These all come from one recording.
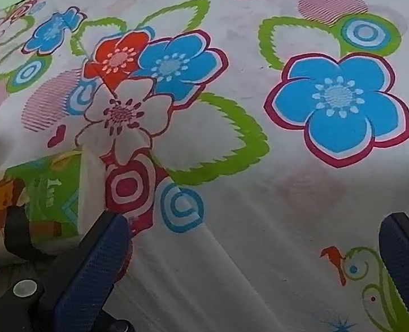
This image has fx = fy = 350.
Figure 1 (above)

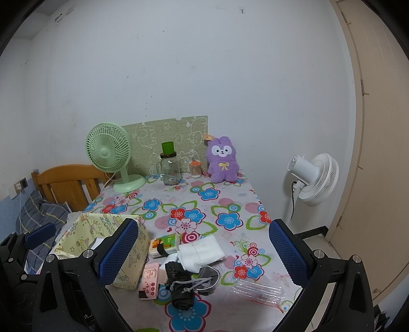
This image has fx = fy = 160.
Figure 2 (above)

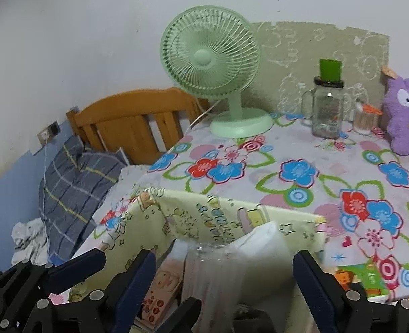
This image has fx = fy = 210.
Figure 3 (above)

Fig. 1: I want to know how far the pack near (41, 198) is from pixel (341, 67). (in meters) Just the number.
0.184
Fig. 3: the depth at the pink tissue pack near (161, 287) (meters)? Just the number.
0.213
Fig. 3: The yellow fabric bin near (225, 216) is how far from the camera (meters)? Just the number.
0.198
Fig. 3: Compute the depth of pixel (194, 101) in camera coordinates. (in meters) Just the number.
0.674
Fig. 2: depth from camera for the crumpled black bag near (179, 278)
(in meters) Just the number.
0.258
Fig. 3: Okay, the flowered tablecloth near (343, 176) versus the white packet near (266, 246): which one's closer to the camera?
white packet
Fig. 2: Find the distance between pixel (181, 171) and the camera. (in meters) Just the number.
0.837
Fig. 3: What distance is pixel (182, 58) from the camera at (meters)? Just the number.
0.394
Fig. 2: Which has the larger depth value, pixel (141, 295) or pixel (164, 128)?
pixel (164, 128)
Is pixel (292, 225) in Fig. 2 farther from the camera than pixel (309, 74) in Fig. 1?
yes
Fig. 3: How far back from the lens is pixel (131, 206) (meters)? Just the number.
0.221
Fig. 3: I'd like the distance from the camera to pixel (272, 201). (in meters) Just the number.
0.310
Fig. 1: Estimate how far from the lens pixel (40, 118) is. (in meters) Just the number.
0.237
